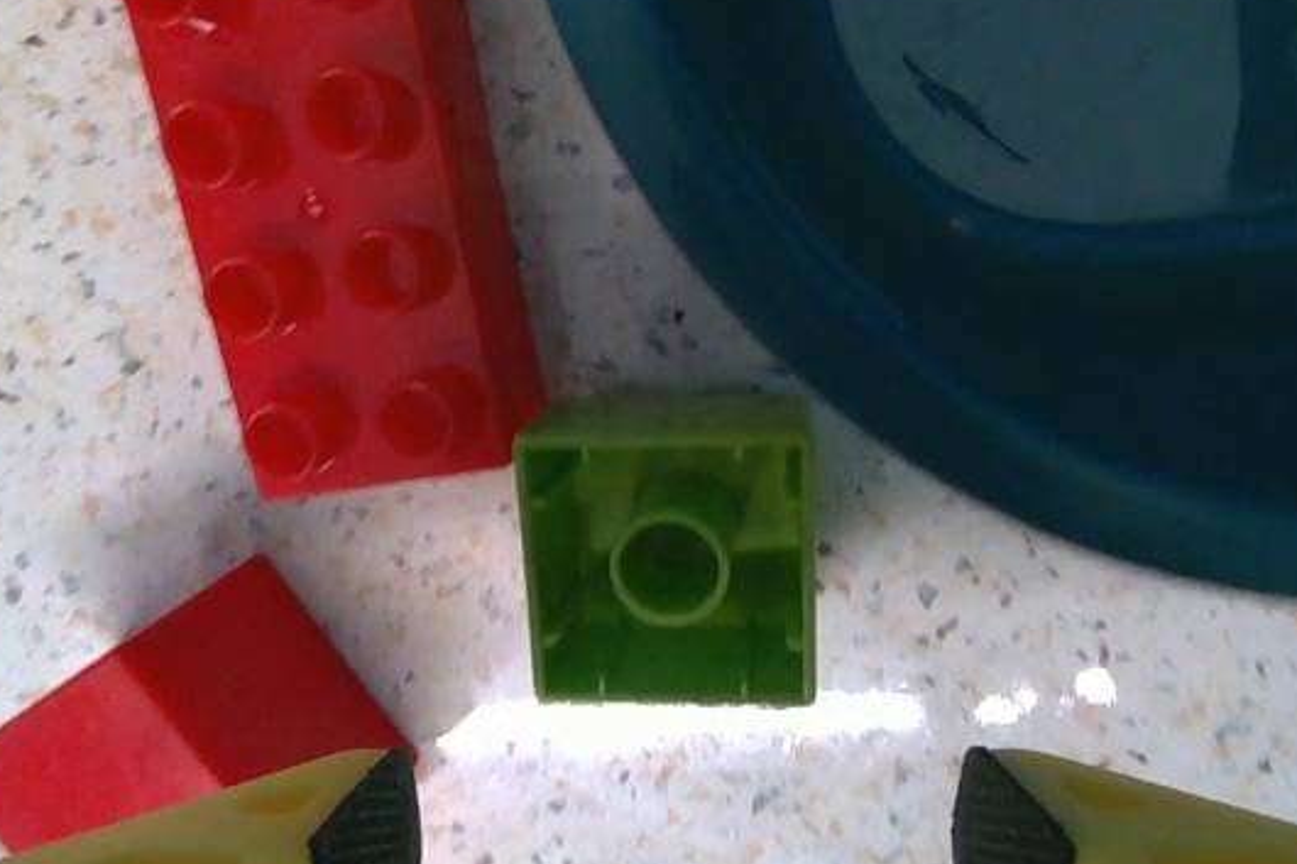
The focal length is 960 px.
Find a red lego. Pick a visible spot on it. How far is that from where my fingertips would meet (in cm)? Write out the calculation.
Where the fingertips would meet: at (686, 799), depth ≈ 9.3 cm
Red lego: at (294, 6), depth ≈ 9.8 cm
Ahead = object depth - fingertip depth = 9.8 - 9.3 = 0.5 cm
Right of the fingertips ≈ -4.0 cm
Down from the fingertips ≈ -8.0 cm
Distance = sqrt(ahead^2 + right^2 + down^2) = sqrt(0.5^2 + (-4.0)^2 + (-8.0)^2) = 9.0 cm
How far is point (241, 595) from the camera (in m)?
0.127
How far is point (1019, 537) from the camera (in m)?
0.121
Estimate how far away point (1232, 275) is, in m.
0.106
